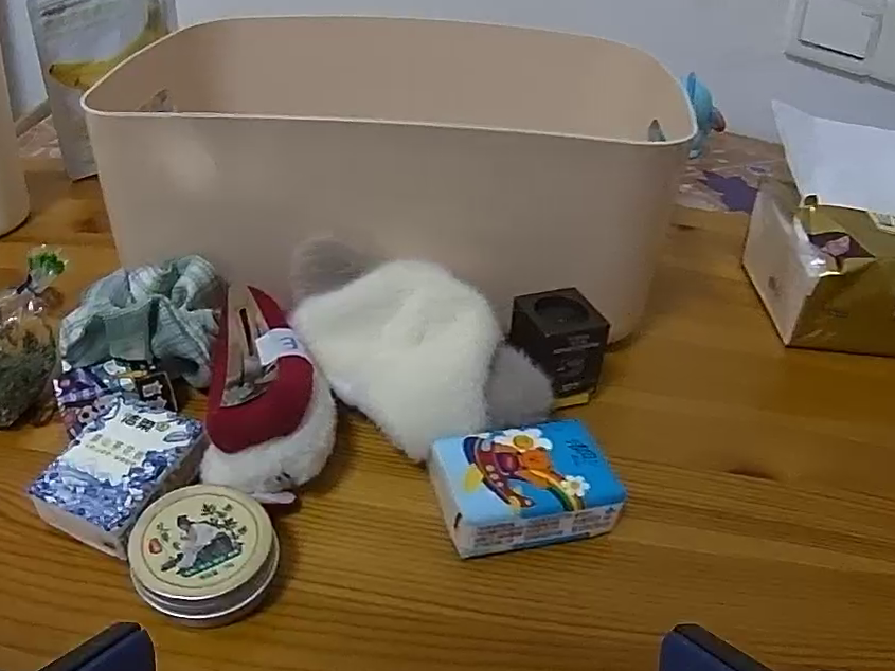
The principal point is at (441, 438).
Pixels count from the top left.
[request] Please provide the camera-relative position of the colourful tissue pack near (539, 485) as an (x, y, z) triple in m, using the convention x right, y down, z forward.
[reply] [0.044, 0.014, 0.293]
